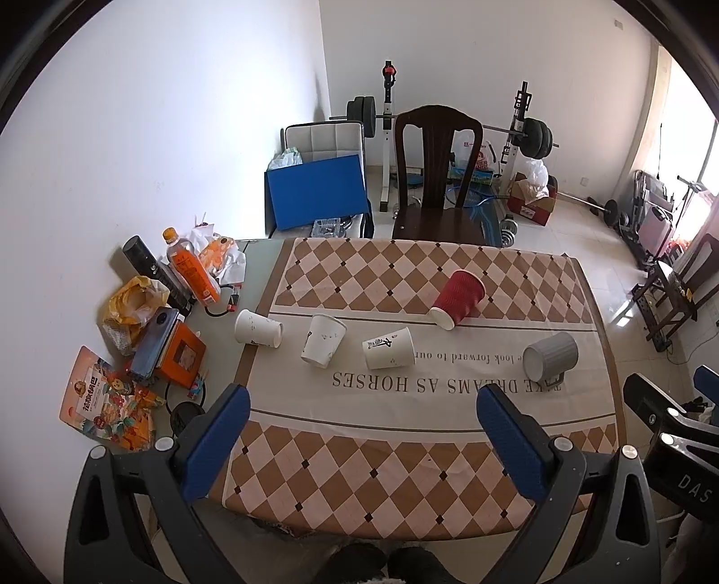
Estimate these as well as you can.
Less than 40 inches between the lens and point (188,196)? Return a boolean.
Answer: True
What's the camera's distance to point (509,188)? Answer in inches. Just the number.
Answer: 76.7
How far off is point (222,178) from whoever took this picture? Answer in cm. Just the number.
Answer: 79.3
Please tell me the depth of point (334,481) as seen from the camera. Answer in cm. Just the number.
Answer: 40.9
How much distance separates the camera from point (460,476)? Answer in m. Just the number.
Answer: 0.397
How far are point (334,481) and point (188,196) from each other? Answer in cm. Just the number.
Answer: 81.2
